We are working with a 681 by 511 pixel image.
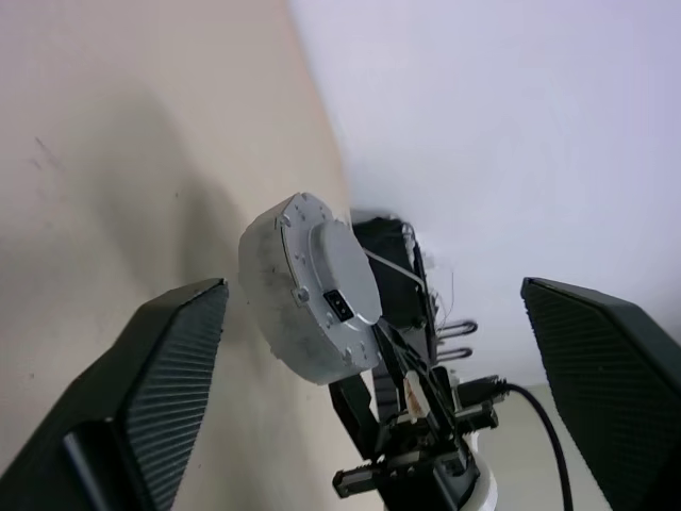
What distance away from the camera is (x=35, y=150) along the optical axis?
0.128 m

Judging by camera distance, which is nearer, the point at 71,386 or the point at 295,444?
the point at 71,386

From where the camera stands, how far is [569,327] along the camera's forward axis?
8.2 cm

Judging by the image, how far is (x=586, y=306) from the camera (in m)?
0.077

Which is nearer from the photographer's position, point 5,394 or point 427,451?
point 5,394

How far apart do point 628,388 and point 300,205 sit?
0.484 feet

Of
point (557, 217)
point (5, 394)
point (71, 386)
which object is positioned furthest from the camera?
point (557, 217)

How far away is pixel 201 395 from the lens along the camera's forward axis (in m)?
0.084

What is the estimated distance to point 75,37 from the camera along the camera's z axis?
0.498 feet

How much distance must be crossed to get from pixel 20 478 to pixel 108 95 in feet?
0.520

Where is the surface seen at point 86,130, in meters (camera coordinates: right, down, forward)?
(-0.093, -0.046, 0.152)

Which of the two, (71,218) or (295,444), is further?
(295,444)

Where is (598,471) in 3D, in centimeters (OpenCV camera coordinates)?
(4.7, 4.0, 7.6)

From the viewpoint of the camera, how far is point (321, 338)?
0.161 meters

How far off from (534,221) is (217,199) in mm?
736

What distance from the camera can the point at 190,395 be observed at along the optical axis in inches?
3.04

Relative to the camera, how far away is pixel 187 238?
0.208m

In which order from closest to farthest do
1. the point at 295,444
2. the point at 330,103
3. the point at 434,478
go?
the point at 434,478 → the point at 295,444 → the point at 330,103

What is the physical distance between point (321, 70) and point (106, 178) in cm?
51.3

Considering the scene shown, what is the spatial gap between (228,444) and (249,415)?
29mm

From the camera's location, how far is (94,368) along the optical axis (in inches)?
2.47

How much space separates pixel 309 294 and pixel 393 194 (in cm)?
64.9

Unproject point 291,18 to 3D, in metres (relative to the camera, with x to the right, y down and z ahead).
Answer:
(-0.066, -0.317, 0.553)
